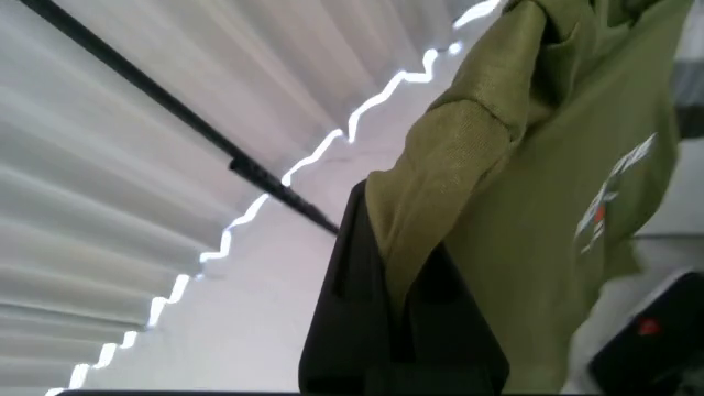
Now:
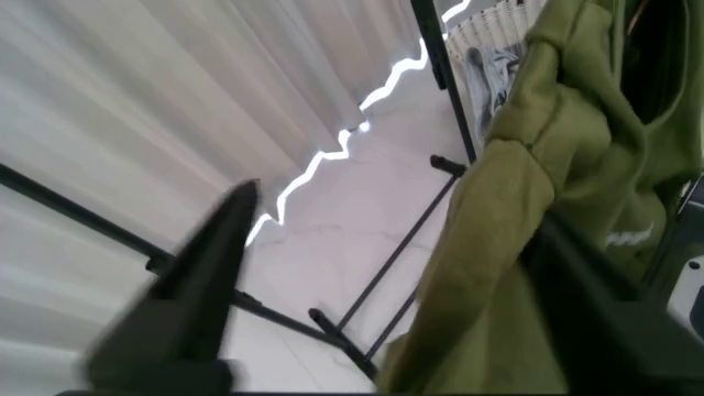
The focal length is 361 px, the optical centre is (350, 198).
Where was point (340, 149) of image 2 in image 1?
[423, 70]
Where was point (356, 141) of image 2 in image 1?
[442, 64]
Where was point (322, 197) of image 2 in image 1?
[397, 121]
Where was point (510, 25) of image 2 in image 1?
out of view
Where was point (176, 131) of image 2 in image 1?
[260, 33]
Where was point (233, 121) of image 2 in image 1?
[317, 28]
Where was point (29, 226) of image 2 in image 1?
[128, 112]
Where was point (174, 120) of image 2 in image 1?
[259, 20]
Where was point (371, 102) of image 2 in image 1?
[467, 21]
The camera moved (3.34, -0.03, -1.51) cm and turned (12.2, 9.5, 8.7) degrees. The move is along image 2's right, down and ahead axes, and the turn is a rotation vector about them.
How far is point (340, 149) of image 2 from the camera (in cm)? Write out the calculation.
In image 1: (423, 70)
Lens distortion: small
Corrected for the turn = (423, 70) rotated by (-12.2, -9.5, -8.7) degrees = (347, 148)
Disparity in x = 347 - 340 = 7 px, too small to triangulate
Estimated depth ≈ 161.4 cm
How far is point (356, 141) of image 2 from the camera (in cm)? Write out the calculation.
In image 1: (442, 64)
Lens distortion: small
Corrected for the turn = (442, 64) rotated by (-12.2, -9.5, -8.7) degrees = (363, 141)
Disparity in x = 363 - 356 = 7 px, too small to triangulate
Estimated depth ≈ 162.2 cm
